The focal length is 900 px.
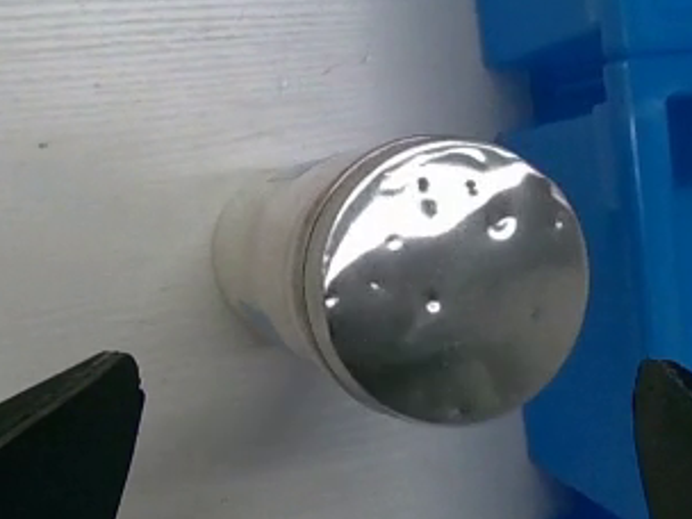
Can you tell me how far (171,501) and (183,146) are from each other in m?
0.12

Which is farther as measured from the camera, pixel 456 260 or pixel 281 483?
pixel 281 483

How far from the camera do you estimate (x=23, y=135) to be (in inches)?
11.36

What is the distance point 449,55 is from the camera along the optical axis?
32.4 cm

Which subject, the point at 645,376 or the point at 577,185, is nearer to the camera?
the point at 645,376

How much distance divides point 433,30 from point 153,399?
0.530 feet

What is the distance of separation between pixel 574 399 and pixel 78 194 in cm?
17.3

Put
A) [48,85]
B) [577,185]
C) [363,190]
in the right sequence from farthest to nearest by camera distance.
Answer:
[48,85], [577,185], [363,190]

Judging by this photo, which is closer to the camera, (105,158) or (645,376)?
(645,376)

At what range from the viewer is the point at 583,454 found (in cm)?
28.7

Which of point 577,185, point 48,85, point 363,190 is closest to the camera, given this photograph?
point 363,190

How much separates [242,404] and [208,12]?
5.20 inches

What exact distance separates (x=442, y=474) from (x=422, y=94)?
0.14 m

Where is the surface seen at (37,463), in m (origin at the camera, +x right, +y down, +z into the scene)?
(-0.039, 0.026, 0.115)

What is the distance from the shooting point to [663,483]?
0.13 m

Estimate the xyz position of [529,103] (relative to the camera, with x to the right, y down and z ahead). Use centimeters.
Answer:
(6.9, -5.8, 33.3)

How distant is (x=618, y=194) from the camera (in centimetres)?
22.9

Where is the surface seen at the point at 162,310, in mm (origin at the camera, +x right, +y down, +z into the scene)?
(-60, 17, 302)

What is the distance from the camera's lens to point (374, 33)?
31.6cm

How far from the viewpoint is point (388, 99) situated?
1.045 ft

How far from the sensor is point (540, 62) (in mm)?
295

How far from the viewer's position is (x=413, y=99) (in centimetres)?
32.1

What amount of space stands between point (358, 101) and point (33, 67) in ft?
0.35
